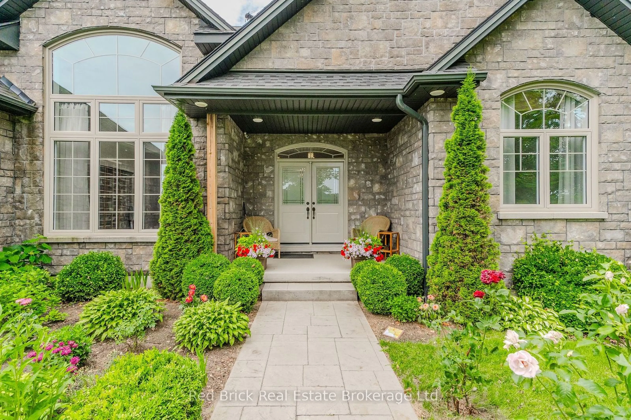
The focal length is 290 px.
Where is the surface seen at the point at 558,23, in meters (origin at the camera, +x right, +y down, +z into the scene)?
(3.55, -2.73, 4.25)

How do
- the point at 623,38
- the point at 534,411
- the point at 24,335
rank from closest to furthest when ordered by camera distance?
the point at 24,335
the point at 534,411
the point at 623,38

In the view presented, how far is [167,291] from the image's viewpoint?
14.3 ft

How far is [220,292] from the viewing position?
144 inches

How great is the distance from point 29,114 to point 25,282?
10.1 ft

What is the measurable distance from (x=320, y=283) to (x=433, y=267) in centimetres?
177

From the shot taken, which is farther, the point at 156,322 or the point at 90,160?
the point at 90,160

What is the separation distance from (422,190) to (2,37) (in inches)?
283

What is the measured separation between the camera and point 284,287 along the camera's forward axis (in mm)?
4531

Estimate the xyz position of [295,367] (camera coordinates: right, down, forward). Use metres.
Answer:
(-0.19, 1.45, 2.68)

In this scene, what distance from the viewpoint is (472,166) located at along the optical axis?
11.9 feet

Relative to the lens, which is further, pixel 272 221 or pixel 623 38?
pixel 272 221

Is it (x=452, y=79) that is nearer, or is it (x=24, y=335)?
(x=24, y=335)

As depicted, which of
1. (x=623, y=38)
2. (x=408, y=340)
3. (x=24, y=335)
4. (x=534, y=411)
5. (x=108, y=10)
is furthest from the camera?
(x=108, y=10)

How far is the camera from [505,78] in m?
4.25

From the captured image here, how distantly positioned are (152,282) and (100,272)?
2.54 feet

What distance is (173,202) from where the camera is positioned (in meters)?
4.42

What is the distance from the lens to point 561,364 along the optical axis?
1.28 meters

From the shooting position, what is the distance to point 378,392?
2.34 meters

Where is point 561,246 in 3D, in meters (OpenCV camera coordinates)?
(3.44, 0.52, 4.08)

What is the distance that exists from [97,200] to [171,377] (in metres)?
4.69

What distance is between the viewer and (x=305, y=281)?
4730 mm

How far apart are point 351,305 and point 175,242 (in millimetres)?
2770
